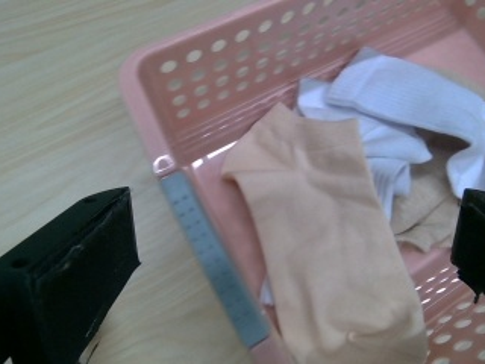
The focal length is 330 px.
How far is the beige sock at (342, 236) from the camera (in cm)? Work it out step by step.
Actual size ≈ 7.7 cm
Opposite edges: (267, 262), (386, 221)
Size in the image = √((386 - 267)² + (262 - 221)²) = 126 px
Depth = focal length · actual size / size in the image = 330 · 7.7 / 126 = 20.2 cm
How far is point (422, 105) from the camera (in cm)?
21.5
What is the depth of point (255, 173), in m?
0.215
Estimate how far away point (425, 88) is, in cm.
22.3
